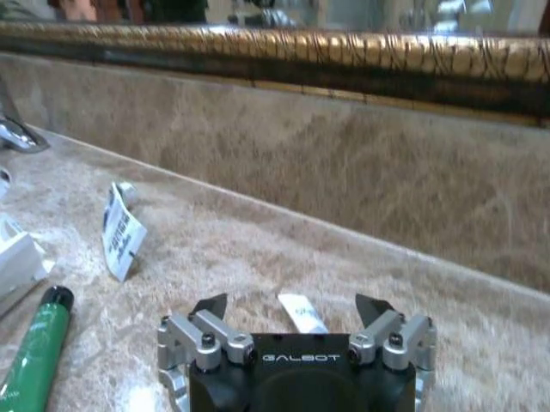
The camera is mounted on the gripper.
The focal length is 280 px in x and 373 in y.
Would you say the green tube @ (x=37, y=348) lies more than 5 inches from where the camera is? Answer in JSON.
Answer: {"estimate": true}
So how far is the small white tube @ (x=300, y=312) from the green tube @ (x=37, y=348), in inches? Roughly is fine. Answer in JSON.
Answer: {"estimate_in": 8}
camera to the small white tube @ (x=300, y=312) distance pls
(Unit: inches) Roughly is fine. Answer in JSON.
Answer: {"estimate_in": 10}
